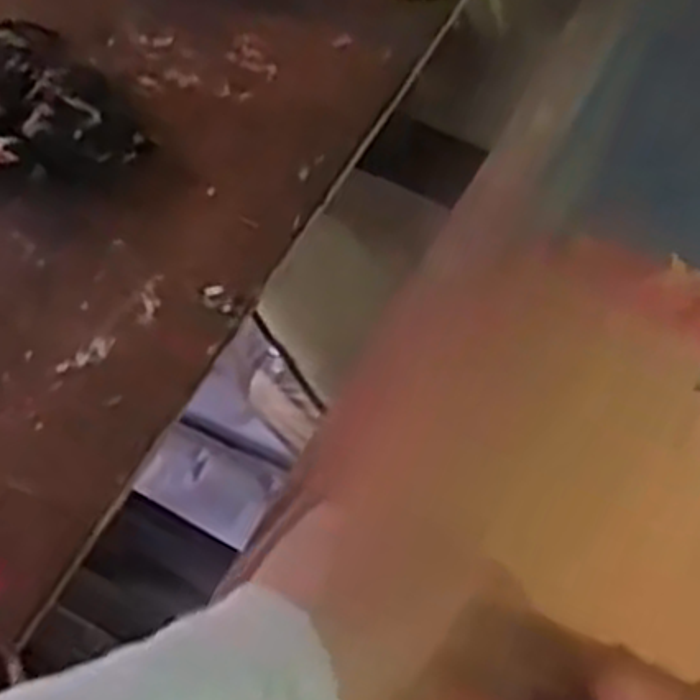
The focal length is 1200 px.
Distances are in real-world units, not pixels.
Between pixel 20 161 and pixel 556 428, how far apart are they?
0.358m

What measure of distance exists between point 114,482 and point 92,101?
9.88 inches

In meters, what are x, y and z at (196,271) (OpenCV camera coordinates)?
(-0.091, -0.046, 0.710)

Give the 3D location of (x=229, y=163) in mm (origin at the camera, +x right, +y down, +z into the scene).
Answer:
(-75, -116, 740)

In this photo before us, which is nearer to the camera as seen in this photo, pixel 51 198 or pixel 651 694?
pixel 651 694

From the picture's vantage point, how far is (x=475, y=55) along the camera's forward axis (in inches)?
60.80

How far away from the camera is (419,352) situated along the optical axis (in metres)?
0.654

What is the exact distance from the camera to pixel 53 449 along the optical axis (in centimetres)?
65.3

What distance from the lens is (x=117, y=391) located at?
67.1 cm

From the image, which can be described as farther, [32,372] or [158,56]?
[158,56]

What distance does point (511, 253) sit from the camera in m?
0.686

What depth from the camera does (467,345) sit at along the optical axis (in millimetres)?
660

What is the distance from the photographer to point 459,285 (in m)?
0.673

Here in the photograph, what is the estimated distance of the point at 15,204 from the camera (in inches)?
28.63

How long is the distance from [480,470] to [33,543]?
0.237 metres

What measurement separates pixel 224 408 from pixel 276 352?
8.2 centimetres

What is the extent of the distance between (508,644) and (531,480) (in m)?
0.148

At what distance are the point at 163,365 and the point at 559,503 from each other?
0.229 metres

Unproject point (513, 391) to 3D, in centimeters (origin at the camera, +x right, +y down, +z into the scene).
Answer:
(8.8, 2.2, 65.3)

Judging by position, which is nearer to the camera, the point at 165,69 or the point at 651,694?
the point at 651,694

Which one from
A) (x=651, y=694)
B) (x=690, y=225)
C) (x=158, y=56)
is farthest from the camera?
(x=158, y=56)

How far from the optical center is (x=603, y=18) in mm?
754

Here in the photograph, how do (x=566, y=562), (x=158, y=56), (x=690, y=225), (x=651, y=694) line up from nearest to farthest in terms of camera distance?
1. (x=651, y=694)
2. (x=566, y=562)
3. (x=690, y=225)
4. (x=158, y=56)
